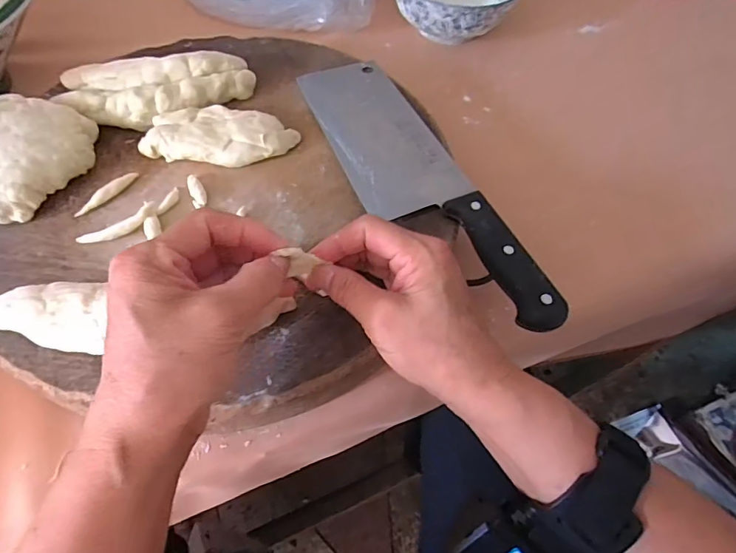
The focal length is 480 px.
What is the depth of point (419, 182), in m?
0.345
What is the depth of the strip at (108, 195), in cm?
34.3
